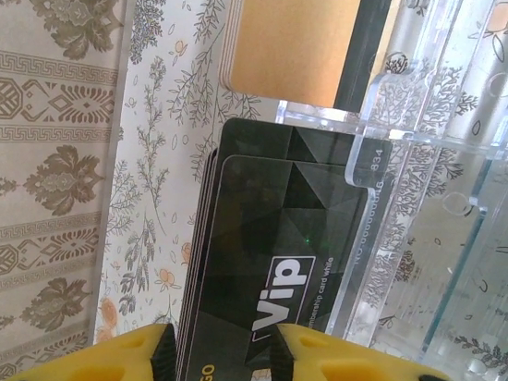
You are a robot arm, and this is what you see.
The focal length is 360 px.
Is the black Vip card @ (283, 228) at a distance of less than 0.6 inches from the tips of the gripper fingers?
=> no
